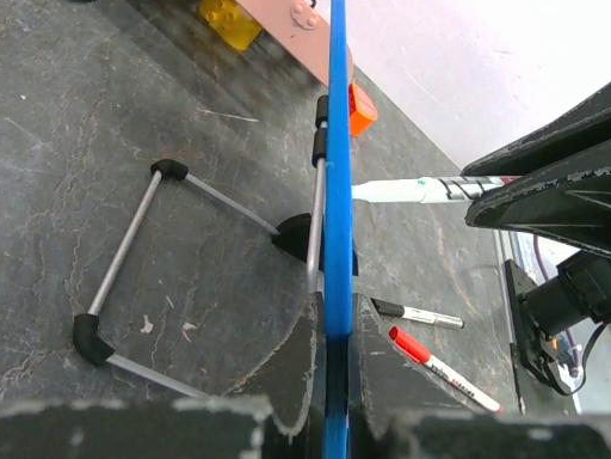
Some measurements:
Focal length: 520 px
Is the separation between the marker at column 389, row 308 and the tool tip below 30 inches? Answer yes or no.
Yes
